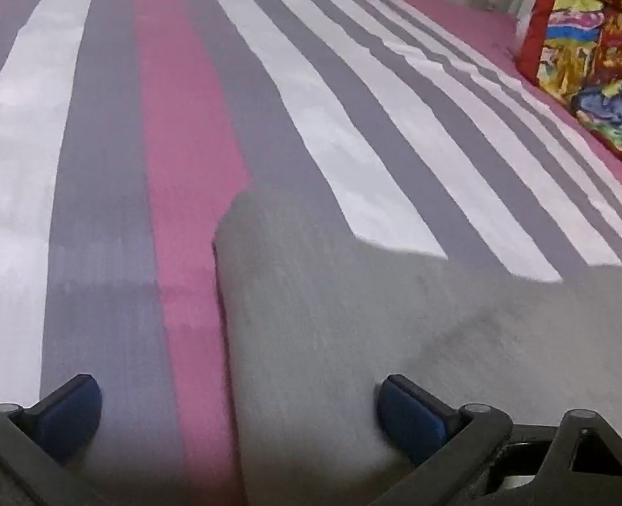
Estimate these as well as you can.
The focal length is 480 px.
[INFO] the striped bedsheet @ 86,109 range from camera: 251mm.
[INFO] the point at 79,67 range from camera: 288mm.
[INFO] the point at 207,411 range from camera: 146mm.
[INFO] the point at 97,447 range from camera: 125mm.
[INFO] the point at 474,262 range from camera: 256mm.
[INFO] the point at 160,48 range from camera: 341mm.
